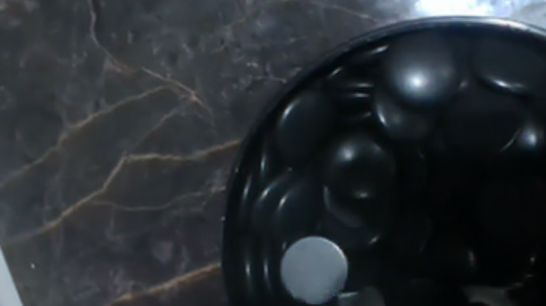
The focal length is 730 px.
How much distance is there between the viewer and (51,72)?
0.269 metres

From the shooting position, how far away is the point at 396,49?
197 millimetres

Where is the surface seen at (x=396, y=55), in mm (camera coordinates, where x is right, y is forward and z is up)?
(33, 197, 26)

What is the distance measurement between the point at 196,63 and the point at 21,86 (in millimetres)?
68

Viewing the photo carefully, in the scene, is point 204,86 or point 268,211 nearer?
point 268,211

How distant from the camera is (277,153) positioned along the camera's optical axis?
204 millimetres

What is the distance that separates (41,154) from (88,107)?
2.6cm

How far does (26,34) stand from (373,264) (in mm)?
151

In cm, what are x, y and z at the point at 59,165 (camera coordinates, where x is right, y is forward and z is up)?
(-7.9, 27.4, -0.5)

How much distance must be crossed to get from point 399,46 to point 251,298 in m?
0.083

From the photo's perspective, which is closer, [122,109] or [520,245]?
[520,245]

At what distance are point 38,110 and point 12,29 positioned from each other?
31mm

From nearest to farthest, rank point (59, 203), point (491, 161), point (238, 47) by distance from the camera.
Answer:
1. point (491, 161)
2. point (238, 47)
3. point (59, 203)

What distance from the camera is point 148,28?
0.259 m

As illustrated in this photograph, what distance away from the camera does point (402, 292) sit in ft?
0.703

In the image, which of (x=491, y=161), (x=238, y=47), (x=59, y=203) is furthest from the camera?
(x=59, y=203)

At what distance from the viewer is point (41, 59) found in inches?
10.60

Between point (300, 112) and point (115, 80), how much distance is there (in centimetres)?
9.2

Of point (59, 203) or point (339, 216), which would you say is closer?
point (339, 216)

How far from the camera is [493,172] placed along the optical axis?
7.88 inches

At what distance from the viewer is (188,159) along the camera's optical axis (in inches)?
10.36

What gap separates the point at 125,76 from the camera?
0.864ft

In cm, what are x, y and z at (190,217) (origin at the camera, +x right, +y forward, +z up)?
(-3.0, 26.7, -2.3)
